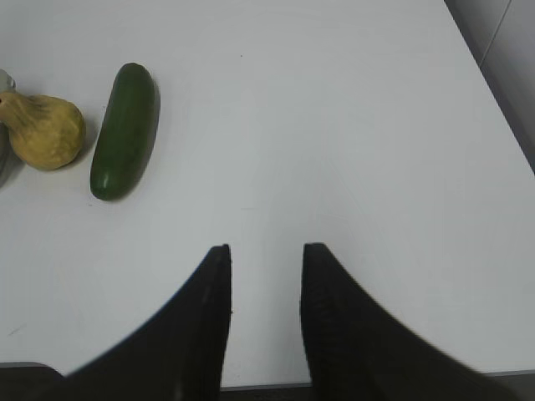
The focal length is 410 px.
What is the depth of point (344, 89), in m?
0.485
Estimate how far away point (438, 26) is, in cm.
54.9
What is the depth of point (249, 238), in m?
0.377
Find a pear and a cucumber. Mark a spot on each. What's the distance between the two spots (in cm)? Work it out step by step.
Pear: at (46, 129), depth: about 38.7 cm
Cucumber: at (124, 129), depth: about 40.8 cm
Gap in the image plane: about 6.5 cm
Depth gap = 40.8 - 38.7 = 2.1 cm
Straight-line distance = sqrt(gap in the image plane^2 + depth gap^2) = sqrt(6.5^2 + 2.1^2) = 6.8 cm
